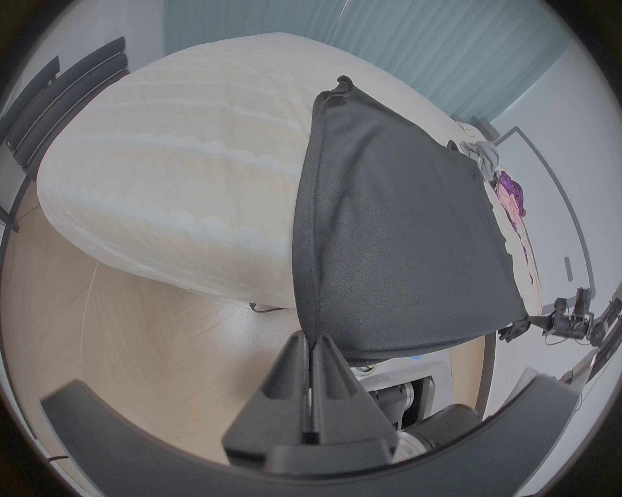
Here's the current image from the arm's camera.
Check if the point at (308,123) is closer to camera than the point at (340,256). nope
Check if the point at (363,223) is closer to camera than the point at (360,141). yep
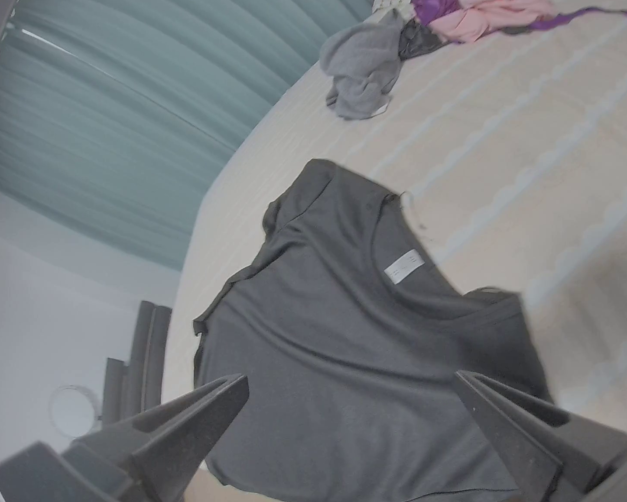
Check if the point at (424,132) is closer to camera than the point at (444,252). nope
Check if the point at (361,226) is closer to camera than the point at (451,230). nope
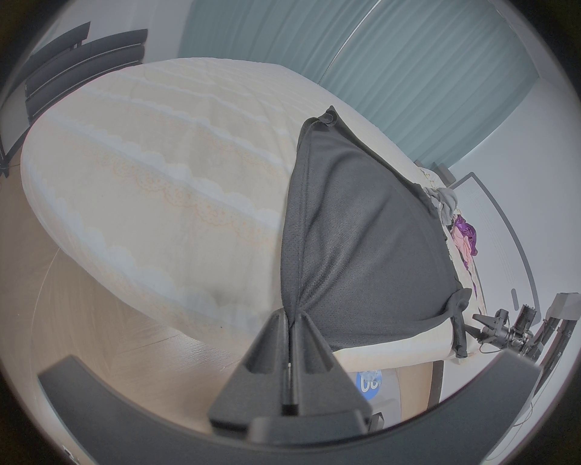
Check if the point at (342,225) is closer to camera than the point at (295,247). nope
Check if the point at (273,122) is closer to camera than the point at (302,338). nope
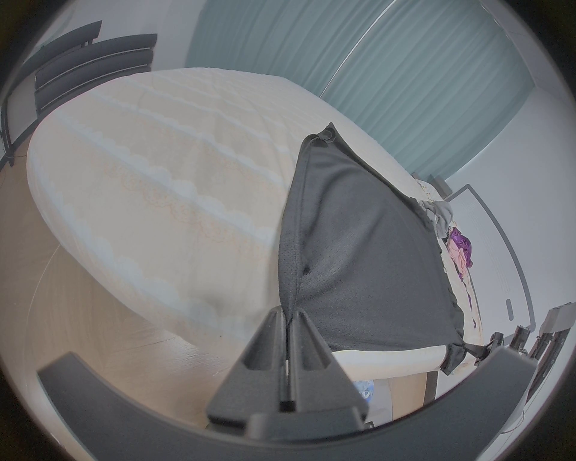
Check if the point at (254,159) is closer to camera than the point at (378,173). yep
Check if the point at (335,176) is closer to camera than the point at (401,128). yep
